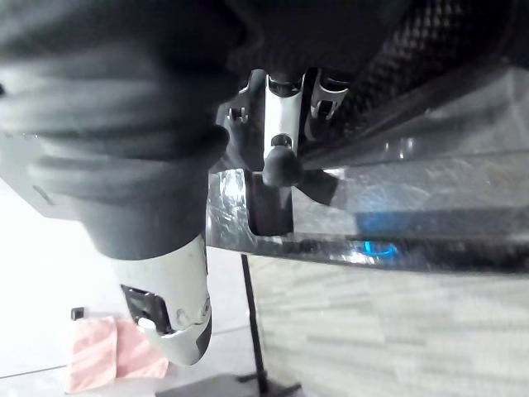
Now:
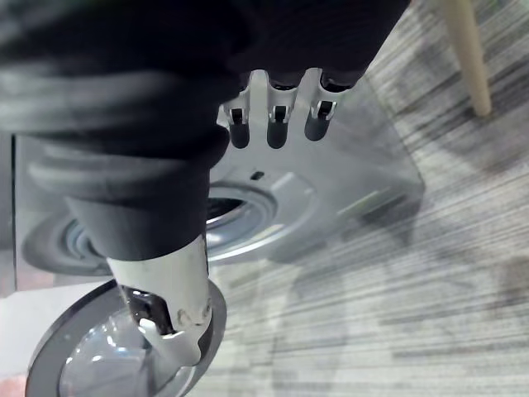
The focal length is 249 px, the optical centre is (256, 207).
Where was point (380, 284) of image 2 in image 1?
out of view
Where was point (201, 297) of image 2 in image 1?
on the gripper
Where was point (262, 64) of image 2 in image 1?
on the gripper
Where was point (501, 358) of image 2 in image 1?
out of view
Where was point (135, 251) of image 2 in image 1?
on the gripper
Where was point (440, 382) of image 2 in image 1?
out of view
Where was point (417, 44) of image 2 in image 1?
out of view
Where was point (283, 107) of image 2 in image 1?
moved
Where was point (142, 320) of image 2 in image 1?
on the gripper
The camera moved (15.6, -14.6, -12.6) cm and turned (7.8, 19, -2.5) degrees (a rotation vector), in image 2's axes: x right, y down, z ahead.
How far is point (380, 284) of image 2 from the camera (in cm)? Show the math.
In image 1: out of view, so can't triangulate
Depth ≈ 59.7 cm
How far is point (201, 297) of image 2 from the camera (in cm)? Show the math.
In image 1: it moves with the camera, so can't triangulate
Depth ≈ 8.5 cm
